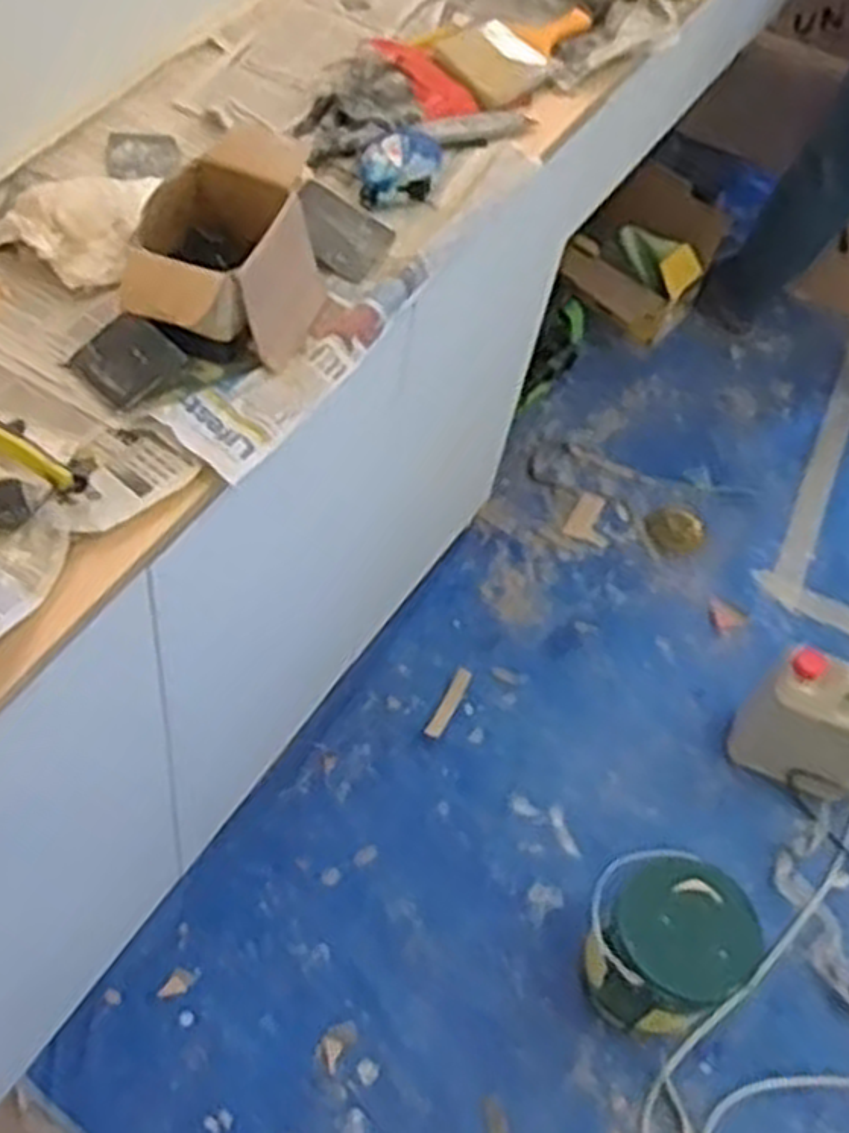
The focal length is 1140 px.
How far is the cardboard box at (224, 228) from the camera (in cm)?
99.6
